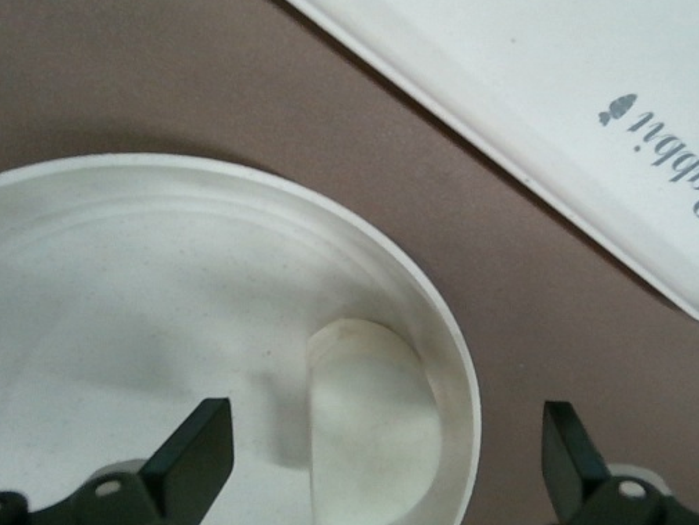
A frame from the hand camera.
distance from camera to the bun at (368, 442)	15.5 cm
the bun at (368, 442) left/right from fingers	0.5 cm to the left
